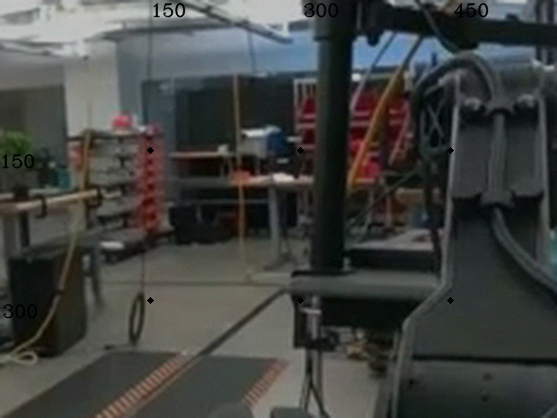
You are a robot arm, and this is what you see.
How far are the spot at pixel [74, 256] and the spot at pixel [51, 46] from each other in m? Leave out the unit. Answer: 2.02
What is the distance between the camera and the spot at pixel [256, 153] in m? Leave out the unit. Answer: 6.11
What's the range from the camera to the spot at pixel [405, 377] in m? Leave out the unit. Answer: 0.31
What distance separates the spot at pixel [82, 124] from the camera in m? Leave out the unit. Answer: 6.05
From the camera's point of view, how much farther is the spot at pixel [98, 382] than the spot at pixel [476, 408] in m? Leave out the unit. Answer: 3.59
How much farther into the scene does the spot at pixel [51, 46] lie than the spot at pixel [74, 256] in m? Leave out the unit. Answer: 1.38
